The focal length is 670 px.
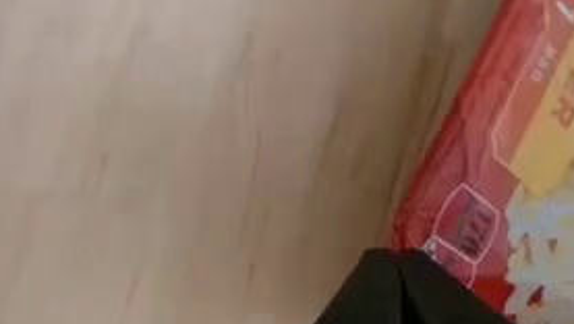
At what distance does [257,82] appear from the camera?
5.74 inches

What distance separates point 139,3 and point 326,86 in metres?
0.04

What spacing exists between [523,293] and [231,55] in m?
0.08

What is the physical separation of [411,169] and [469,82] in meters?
0.04

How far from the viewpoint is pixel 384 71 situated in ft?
0.50

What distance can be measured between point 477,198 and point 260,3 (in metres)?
0.06

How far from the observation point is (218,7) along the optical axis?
0.14 m

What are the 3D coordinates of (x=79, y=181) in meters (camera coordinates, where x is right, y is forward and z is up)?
(-0.042, 0.140, -0.004)

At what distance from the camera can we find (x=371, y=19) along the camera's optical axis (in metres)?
0.15

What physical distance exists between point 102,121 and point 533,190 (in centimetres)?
8.6

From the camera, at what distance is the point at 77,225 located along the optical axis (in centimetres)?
14.0

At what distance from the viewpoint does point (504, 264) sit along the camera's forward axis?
0.393 feet

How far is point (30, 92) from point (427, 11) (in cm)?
8.7

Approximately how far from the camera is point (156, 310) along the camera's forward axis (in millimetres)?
144

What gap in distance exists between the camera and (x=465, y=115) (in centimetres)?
11.6

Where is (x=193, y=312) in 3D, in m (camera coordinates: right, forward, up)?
(-0.020, 0.145, -0.032)

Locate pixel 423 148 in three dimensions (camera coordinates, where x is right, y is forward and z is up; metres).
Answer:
(0.032, 0.154, 0.003)

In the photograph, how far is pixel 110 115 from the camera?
5.52 inches
